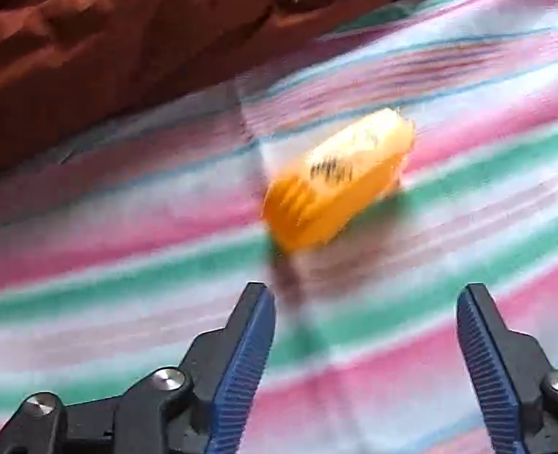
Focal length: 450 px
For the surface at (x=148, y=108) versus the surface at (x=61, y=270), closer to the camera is the surface at (x=61, y=270).
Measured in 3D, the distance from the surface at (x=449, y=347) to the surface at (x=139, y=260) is fourteen centimetres.
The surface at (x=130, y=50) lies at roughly twenty centimetres from the camera.
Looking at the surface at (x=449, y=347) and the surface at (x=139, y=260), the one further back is the surface at (x=139, y=260).
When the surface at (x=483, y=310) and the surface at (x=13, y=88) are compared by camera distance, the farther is the surface at (x=13, y=88).
